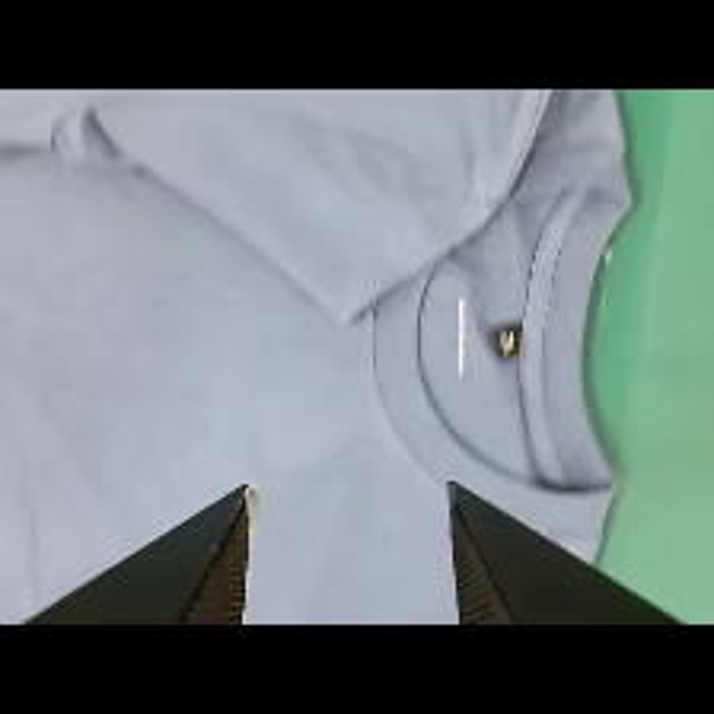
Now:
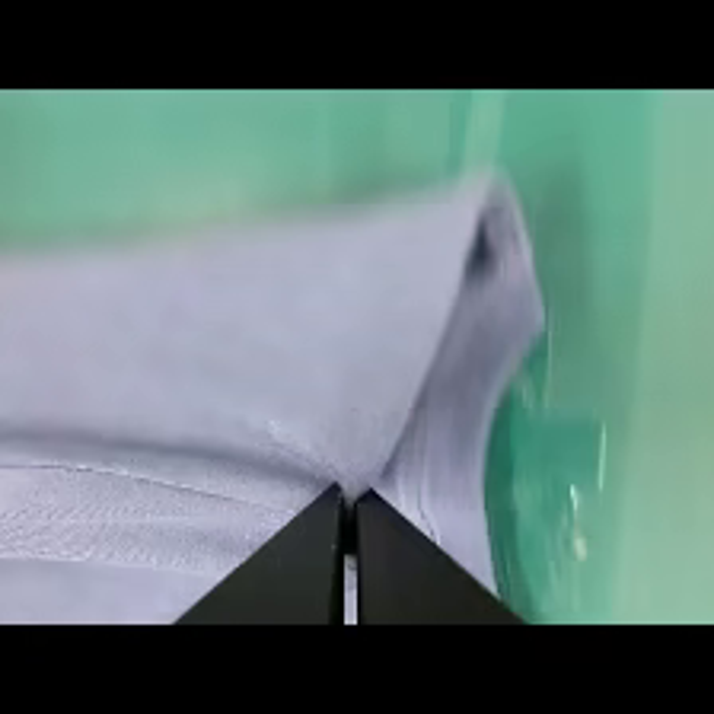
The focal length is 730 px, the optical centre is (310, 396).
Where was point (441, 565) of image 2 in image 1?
on the gripper
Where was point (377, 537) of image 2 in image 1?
on the gripper
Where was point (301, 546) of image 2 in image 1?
on the gripper
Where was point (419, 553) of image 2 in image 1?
on the gripper
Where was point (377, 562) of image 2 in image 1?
on the gripper
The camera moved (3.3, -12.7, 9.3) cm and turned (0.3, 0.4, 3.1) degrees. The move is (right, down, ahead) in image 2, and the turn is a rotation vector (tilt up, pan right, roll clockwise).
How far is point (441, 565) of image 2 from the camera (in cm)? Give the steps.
Match in image 1: it moves with the camera, so can't triangulate
Depth ≈ 12.4 cm
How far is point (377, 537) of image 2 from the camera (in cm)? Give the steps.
Match in image 1: it moves with the camera, so can't triangulate
Depth ≈ 13.9 cm
